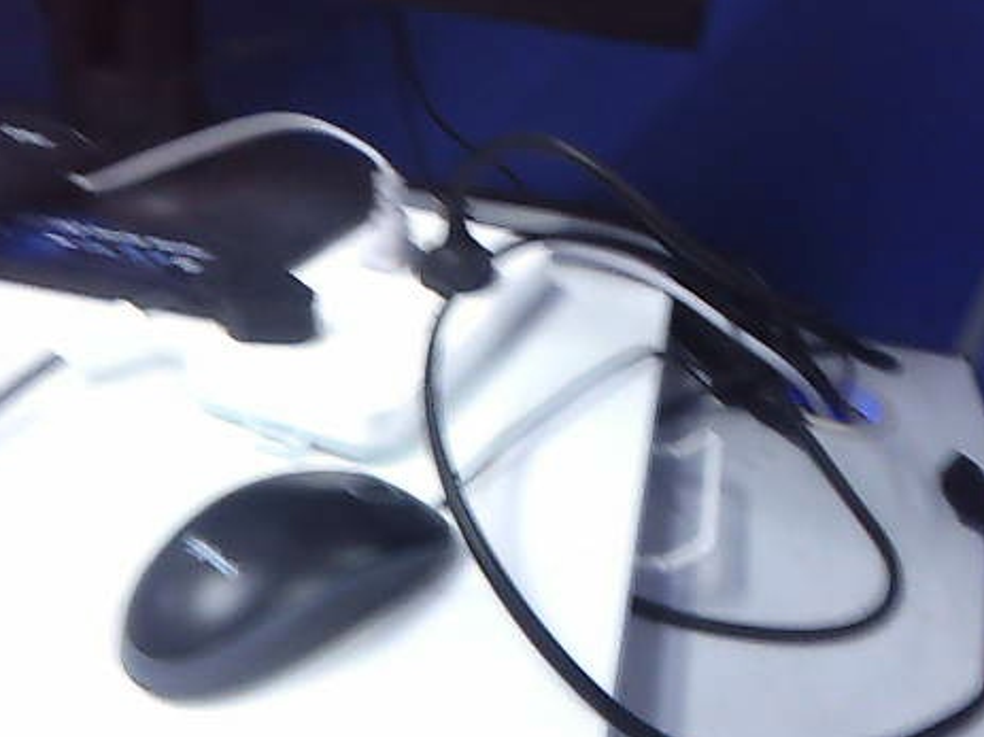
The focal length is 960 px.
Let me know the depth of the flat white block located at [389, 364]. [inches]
15.4 in
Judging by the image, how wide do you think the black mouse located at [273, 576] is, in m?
0.056 m
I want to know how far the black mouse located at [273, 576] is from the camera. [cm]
28.3 cm
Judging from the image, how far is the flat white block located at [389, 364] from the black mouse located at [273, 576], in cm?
13.0 cm
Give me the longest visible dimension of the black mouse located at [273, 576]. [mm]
99 mm
